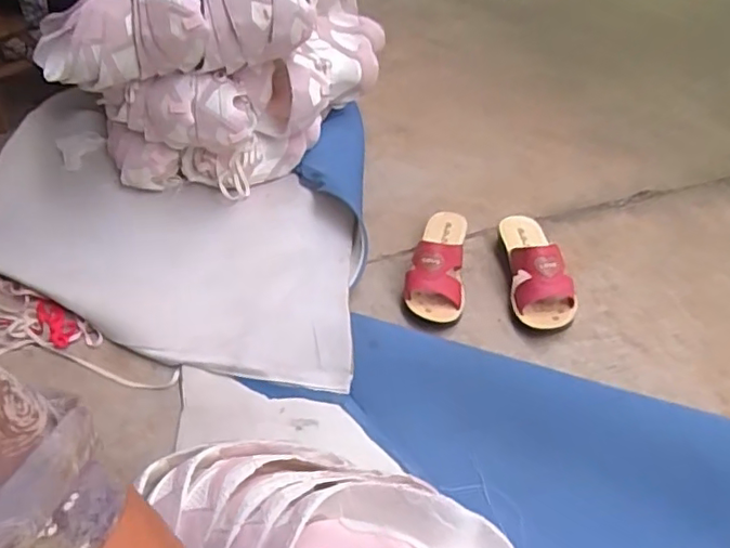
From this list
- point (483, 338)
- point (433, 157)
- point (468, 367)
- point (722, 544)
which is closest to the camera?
point (722, 544)

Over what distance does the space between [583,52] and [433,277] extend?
34.31 inches

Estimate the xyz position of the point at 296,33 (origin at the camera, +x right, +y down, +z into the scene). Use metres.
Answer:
(-0.116, -0.382, 1.035)

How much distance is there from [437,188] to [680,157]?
1.526 ft

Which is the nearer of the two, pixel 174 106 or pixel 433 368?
pixel 433 368

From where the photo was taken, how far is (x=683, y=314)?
1020 millimetres

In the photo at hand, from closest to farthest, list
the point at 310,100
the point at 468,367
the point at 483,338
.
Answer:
1. the point at 468,367
2. the point at 483,338
3. the point at 310,100

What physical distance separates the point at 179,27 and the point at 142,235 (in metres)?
0.378

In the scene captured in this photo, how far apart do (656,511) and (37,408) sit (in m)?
0.688

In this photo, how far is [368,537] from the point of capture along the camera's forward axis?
55.7 cm

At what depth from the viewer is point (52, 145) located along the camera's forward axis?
128.7 cm

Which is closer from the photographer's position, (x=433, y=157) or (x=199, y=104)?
(x=199, y=104)

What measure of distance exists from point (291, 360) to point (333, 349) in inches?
2.41

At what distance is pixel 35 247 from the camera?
1.107 metres

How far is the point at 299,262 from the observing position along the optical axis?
1036mm

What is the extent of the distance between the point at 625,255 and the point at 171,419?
2.468ft

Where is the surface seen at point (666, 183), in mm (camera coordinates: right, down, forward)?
(507, -154, 1241)

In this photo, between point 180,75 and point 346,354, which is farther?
point 180,75

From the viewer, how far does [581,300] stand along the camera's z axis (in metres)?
1.032

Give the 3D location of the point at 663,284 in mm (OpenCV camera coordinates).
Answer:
(434, 18, 1067)

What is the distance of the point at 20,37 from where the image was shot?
1.299 metres

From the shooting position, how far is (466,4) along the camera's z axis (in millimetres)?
1741

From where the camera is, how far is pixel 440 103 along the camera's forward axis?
1.440 m
